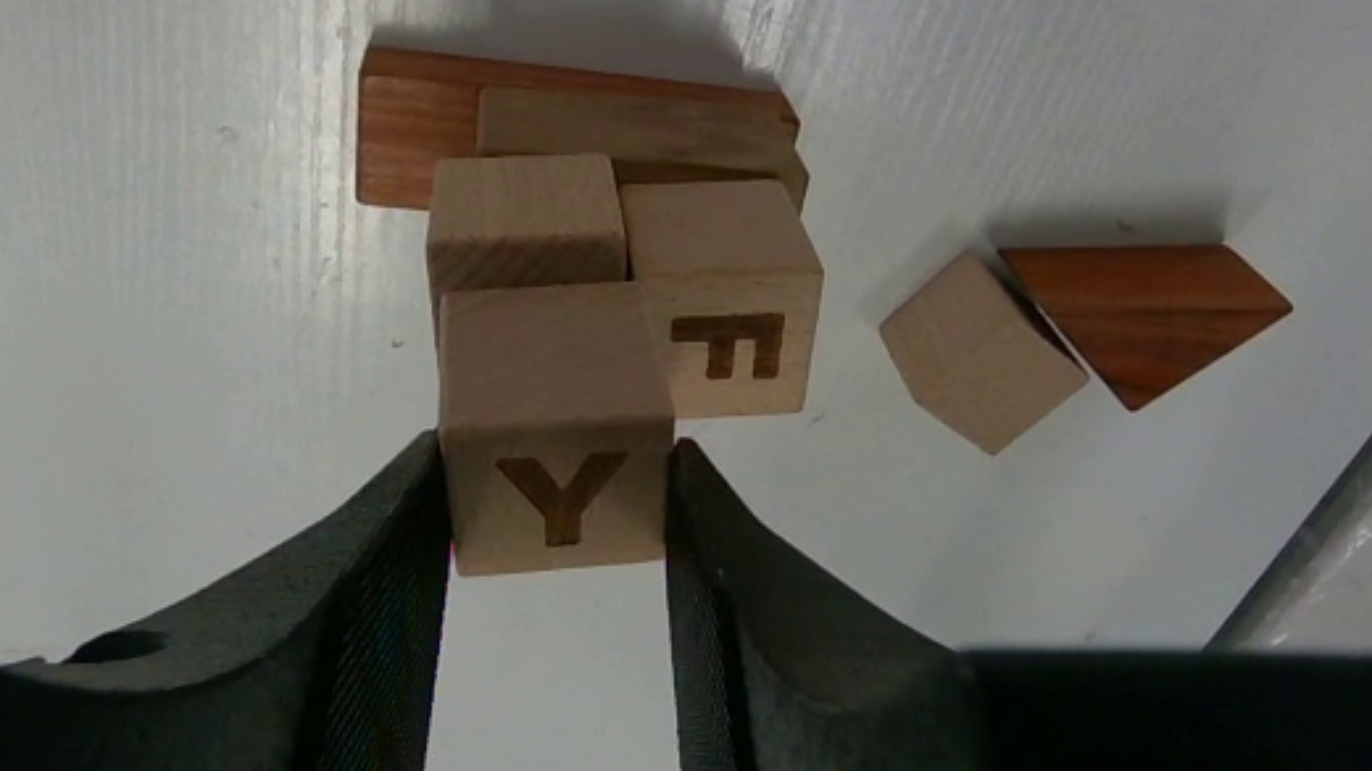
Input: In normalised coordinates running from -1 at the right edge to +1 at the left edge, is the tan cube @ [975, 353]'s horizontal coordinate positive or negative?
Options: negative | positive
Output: negative
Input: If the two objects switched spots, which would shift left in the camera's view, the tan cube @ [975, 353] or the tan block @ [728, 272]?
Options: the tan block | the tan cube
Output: the tan cube
